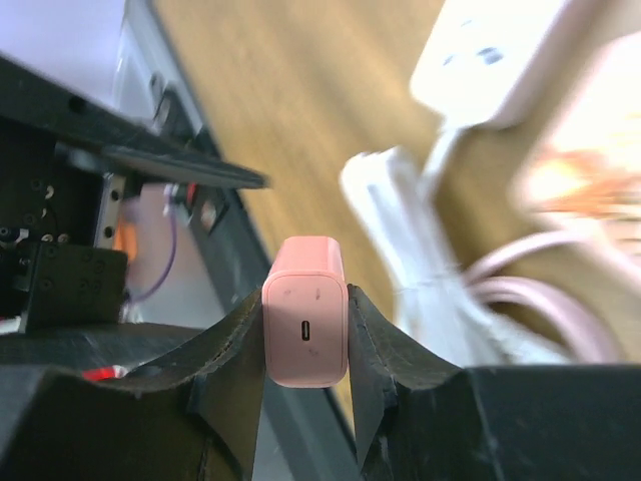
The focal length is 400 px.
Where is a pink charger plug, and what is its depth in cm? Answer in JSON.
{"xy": [305, 301], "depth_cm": 12.3}
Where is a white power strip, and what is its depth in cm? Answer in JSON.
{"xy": [491, 54], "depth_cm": 18.0}
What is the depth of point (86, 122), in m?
0.16
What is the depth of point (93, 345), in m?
0.16
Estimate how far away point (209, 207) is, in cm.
48.7
